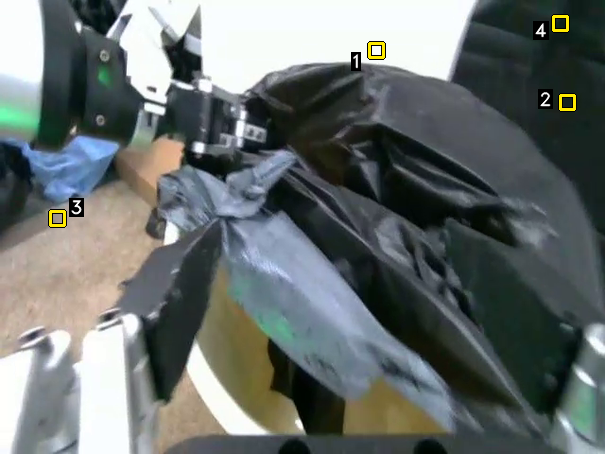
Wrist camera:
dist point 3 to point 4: 34.5 inches
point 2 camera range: 13.4 inches
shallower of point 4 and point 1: point 4
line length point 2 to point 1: 10.3 inches
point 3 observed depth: 25.7 inches
